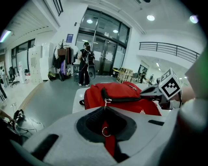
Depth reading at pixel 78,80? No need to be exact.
roughly 7 feet

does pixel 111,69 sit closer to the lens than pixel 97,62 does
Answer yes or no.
no

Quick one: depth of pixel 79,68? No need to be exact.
roughly 5 feet

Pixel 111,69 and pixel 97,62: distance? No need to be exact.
roughly 4 feet

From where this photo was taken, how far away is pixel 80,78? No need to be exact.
roughly 5 feet

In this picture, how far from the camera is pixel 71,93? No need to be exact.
roughly 4 feet

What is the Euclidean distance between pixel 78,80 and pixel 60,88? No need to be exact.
roughly 3 feet

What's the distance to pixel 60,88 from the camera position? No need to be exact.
roughly 4 feet

